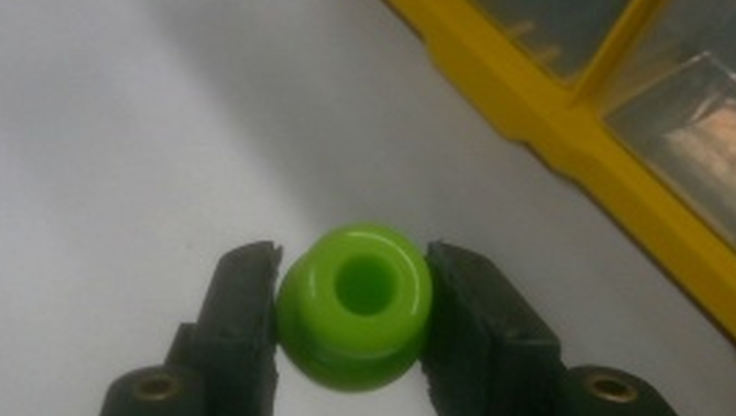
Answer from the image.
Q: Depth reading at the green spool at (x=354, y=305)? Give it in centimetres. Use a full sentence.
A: The distance between the lens and the green spool at (x=354, y=305) is 9.2 centimeters.
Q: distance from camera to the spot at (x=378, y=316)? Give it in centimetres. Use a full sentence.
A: Along the camera's viewing axis, the spot at (x=378, y=316) is 8.8 centimeters out.
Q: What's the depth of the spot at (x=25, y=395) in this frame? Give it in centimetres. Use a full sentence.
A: The spot at (x=25, y=395) sits 16.4 centimeters from the camera.
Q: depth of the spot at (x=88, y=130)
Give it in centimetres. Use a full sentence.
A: The spot at (x=88, y=130) sits 21.8 centimeters from the camera.
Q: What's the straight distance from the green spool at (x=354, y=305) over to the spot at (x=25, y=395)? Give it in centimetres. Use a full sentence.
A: As the crow flies, the green spool at (x=354, y=305) to the spot at (x=25, y=395) is 13.0 centimeters.
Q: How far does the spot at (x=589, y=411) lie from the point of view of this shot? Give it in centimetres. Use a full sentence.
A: The camera's distance to the spot at (x=589, y=411) comes out to 6.6 centimeters.
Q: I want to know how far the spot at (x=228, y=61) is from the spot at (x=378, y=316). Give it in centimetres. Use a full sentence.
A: Measured in 3D, the distance from the spot at (x=228, y=61) to the spot at (x=378, y=316) is 18.6 centimeters.
